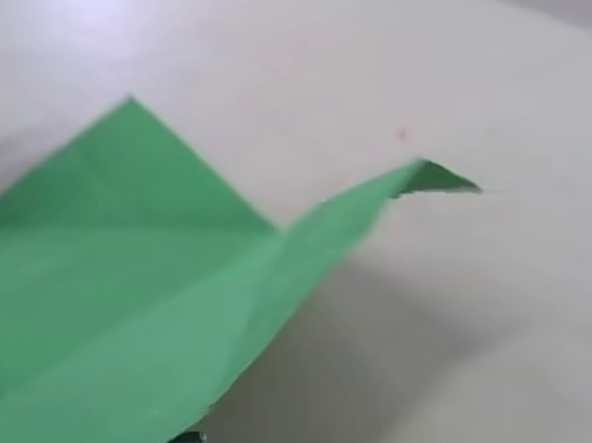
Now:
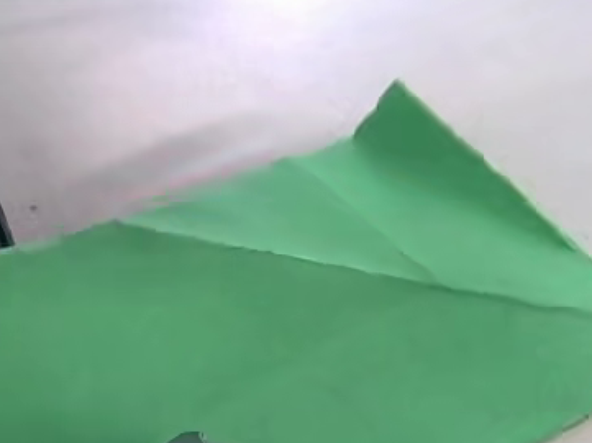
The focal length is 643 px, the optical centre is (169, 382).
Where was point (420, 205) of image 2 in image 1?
[137, 162]
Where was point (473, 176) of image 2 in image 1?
[174, 142]
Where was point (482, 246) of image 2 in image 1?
[174, 182]
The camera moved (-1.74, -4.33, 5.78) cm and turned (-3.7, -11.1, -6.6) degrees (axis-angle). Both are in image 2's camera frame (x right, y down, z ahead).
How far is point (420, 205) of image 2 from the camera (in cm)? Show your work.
Same point in image 1: (137, 162)
Lens distortion: small
Without the rotation = (137, 162) rotated by (3.7, 11.1, 6.6) degrees = (292, 116)
Disparity in x = 292 - 420 = -128 px
Pixels from centre = 292 - 169 = 123 px
Depth = (focal length * move right - pixels from centre * move ahead) / disparity = (643 * (-1.74) - 123 * 5.78) / (-128) = (-1118.82 - 710.94) / (-128) = -1829.76 / (-128) = 14.3 cm
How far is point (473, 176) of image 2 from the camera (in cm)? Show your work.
Same point in image 1: (174, 142)
Lens distortion: small
Without the rotation = (174, 142) rotated by (3.7, 11.1, 6.6) degrees = (334, 96)
Disparity in x = 334 - 473 = -139 px
Pixels from centre = 334 - 169 = 165 px
Depth = (focal length * move right - pixels from centre * move ahead) / disparity = (643 * (-1.74) - 165 * 5.78) / (-139) = (-1118.82 - 953.7) / (-139) = -2072.52 / (-139) = 14.9 cm
